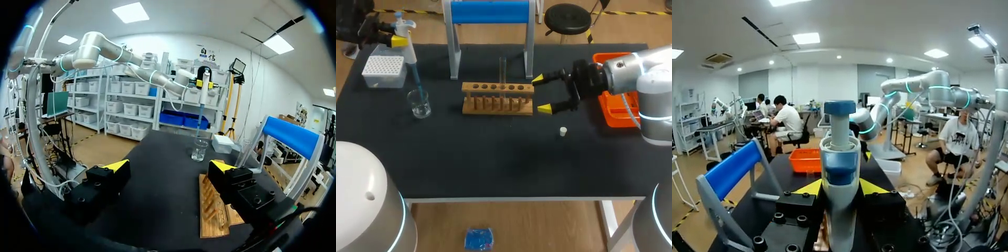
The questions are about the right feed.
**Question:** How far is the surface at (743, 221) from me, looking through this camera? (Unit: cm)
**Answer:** Maybe 33.0cm.

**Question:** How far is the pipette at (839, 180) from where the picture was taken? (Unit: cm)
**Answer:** Estimated at 8.0cm.

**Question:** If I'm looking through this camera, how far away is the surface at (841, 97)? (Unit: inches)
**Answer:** Somewhere near 218.5in.

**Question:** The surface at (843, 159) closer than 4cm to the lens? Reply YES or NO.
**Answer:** NO

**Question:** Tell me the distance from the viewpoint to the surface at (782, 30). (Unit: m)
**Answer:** Somewhere near 2.236m.

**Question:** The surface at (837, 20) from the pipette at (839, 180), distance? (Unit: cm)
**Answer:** I get 287.5cm.

